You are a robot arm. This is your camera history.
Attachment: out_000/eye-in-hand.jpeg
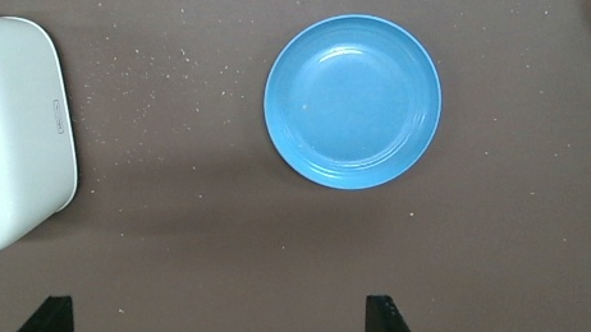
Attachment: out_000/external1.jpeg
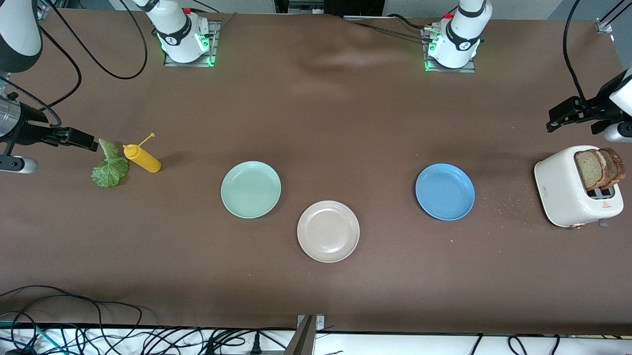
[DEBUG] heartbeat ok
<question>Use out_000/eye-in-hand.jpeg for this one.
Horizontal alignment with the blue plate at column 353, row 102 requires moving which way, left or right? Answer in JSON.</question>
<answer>{"result": "right"}</answer>
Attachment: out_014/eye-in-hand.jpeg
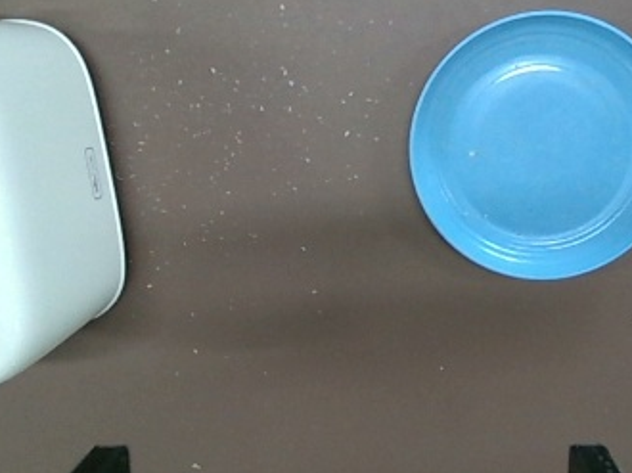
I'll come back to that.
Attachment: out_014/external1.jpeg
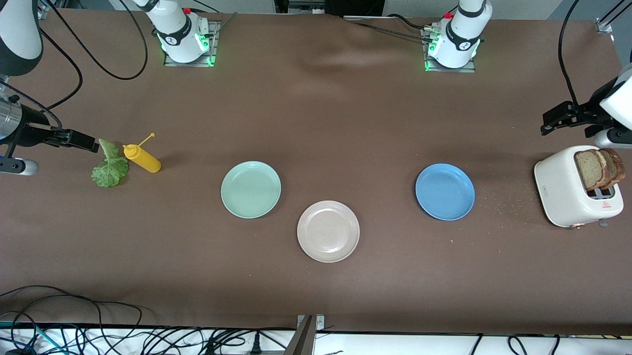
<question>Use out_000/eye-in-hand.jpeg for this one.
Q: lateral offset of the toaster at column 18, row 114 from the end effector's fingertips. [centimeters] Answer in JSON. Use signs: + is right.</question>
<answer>{"right_cm": -20.7}</answer>
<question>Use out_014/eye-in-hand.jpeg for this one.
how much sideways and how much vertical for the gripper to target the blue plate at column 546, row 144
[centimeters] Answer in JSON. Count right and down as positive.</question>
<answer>{"right_cm": 12.0, "down_cm": -5.4}</answer>
